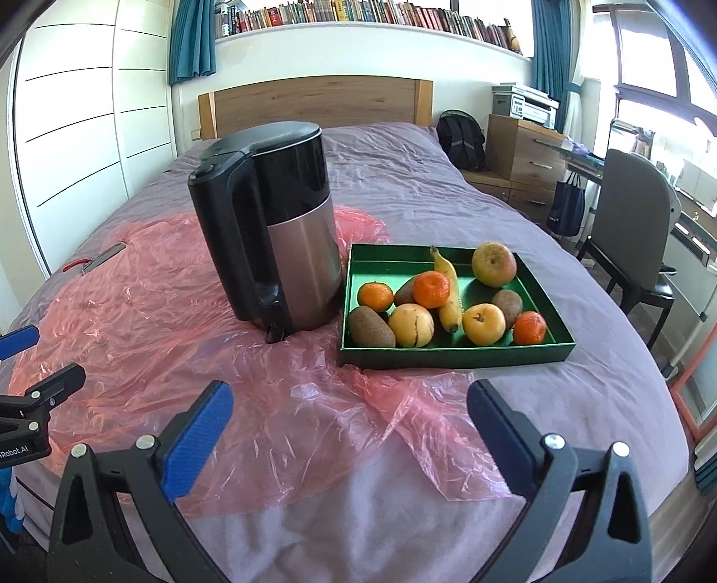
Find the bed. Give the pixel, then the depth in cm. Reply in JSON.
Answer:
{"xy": [562, 395], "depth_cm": 23.1}

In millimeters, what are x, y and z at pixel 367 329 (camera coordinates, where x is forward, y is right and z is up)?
(297, 9, -40)

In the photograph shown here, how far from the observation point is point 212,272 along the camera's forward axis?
0.416m

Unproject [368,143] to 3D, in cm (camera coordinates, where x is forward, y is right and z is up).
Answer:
(125.3, 5.3, 73.0)

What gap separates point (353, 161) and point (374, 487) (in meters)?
1.119

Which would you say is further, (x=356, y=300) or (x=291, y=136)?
(x=356, y=300)

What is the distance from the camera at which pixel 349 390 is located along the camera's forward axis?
256 mm

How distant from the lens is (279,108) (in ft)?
4.825

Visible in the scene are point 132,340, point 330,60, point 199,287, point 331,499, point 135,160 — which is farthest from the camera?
point 330,60

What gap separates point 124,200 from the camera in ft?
3.543

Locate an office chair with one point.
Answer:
(639, 241)

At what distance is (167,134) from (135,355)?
1959mm

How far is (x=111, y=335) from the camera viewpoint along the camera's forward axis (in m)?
0.299

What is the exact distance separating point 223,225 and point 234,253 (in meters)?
0.025

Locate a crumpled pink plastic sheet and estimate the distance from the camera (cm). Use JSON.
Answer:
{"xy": [176, 359], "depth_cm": 27.6}

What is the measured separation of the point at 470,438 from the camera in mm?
202

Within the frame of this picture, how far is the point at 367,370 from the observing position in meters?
0.284

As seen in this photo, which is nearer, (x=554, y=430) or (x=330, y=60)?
(x=554, y=430)

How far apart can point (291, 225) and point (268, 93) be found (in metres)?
1.742

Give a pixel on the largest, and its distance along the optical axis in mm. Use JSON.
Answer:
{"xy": [493, 263], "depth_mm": 381}

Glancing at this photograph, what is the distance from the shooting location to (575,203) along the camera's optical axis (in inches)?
49.96
